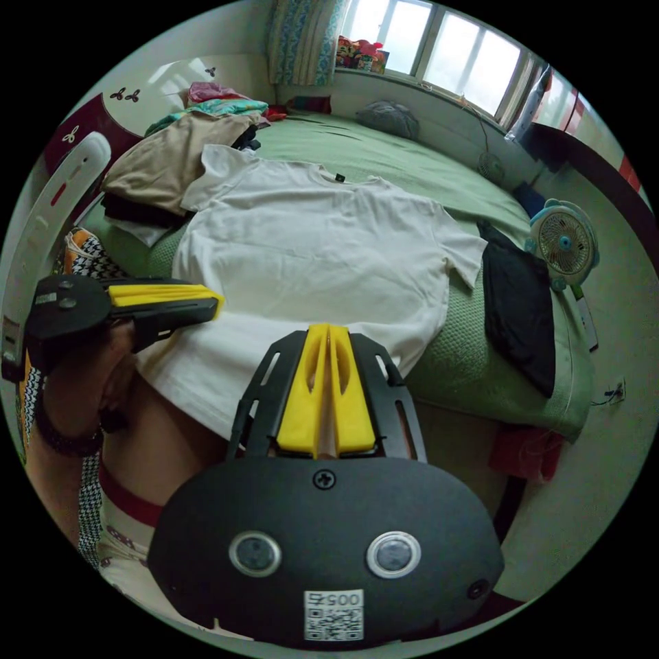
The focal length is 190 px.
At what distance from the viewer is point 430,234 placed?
36.1 centimetres

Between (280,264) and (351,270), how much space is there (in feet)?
0.38

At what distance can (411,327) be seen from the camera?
26.3 centimetres

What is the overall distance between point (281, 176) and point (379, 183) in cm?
24.9

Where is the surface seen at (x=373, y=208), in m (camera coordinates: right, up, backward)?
(0.088, 0.270, -0.358)

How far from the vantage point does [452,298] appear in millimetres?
302

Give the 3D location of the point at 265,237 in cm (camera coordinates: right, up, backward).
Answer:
(-12.2, 17.5, -31.3)

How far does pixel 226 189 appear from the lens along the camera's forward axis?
34.8 centimetres

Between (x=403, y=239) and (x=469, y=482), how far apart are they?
114.5cm

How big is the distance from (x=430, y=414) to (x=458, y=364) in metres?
0.60

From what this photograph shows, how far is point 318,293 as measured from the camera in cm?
28.5

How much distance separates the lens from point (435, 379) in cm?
29.7

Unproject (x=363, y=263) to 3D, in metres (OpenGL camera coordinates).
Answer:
(0.051, 0.114, -0.299)

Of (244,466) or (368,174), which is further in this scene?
(368,174)

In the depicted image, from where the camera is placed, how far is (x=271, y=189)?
1.186ft

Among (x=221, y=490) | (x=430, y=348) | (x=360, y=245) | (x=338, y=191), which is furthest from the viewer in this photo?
(x=338, y=191)

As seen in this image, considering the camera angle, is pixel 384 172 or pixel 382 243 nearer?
pixel 382 243

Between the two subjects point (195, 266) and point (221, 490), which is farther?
point (195, 266)

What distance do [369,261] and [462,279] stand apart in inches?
7.69

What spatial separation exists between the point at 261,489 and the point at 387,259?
0.34 metres

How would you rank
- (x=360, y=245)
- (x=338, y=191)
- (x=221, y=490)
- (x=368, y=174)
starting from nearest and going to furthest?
(x=221, y=490) < (x=360, y=245) < (x=338, y=191) < (x=368, y=174)

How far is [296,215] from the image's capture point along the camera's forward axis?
0.34 meters

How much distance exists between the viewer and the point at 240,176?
0.37m
